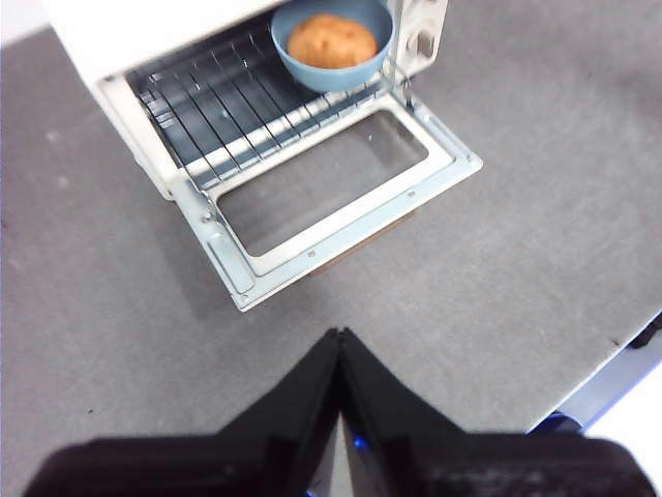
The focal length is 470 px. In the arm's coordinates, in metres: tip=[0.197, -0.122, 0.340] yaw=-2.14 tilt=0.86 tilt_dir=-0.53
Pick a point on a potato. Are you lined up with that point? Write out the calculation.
Potato: at (327, 40)
Going straight down, the gripper lands at: (357, 464)
Error right in the picture ≈ -0.020 m
Error up in the picture ≈ 0.372 m
Picture right, in the arm's axes = (cos(yaw), sin(yaw)) = (cos(-2.14), sin(-2.14)) = (-0.539, -0.842)
Picture up, in the arm's axes = (-sin(yaw), cos(yaw)) = (0.842, -0.539)
Move = error right · picture right + error up · picture up = -0.020 · (-0.539, -0.842) + 0.372 · (0.842, -0.539) = (0.324, -0.184) m
Target = tip + move = (0.197, -0.122) + (0.324, -0.184) = (0.521, -0.306) m
Distance to move = √(0.324² + (-0.184)²) = 0.373 m
Lined up (within 0.02 m)? 0.373 ≥ 0.02, so no
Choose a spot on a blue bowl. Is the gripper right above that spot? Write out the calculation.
Blue bowl: at (357, 72)
Going straight down, the gripper lands at: (357, 464)
Error right in the picture ≈ 0.008 m
Error up in the picture ≈ 0.345 m
Picture right, in the arm's axes = (cos(yaw), sin(yaw)) = (cos(-2.14), sin(-2.14)) = (-0.539, -0.842)
Picture up, in the arm's axes = (-sin(yaw), cos(yaw)) = (0.842, -0.539)
Move = error right · picture right + error up · picture up = 0.008 · (-0.539, -0.842) + 0.345 · (0.842, -0.539) = (0.286, -0.193) m
Target = tip + move = (0.197, -0.122) + (0.286, -0.193) = (0.483, -0.315) m
Distance to move = √(0.286² + (-0.193)²) = 0.345 m
Lined up (within 0.02 m)? 0.345 ≥ 0.02, so no
